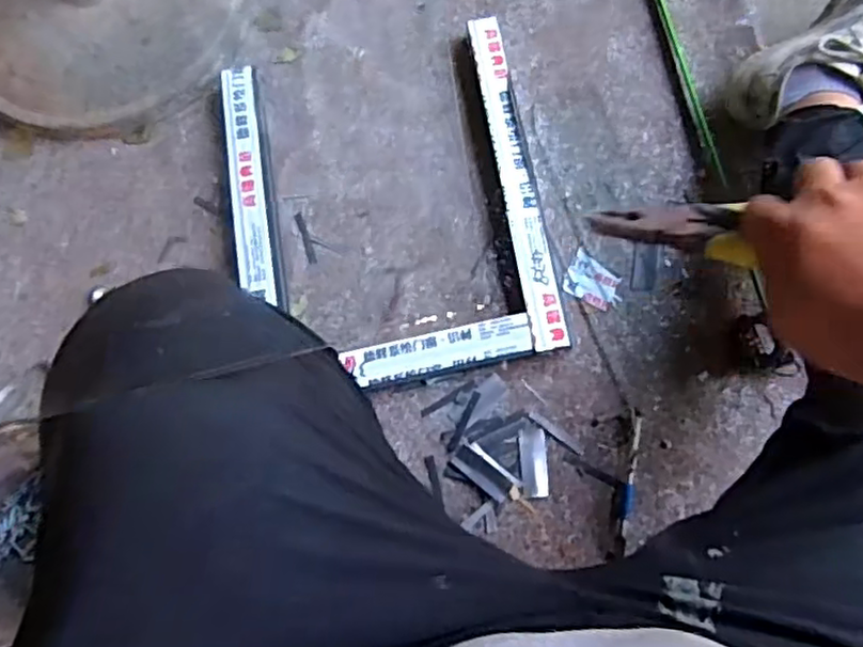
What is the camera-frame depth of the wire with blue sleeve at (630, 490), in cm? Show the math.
Edge pixels: (637, 410), (620, 554)
True span parallel to the image plane: about 16.9 cm
Span in the image = sqrt((637 - 620)^2 + (554 - 410)^2) = 145 px
Focal length: about 700 px
Distance from the camera = focal length * true span / span in the image = 700 * 16.9 / 145 = 81.6 cm
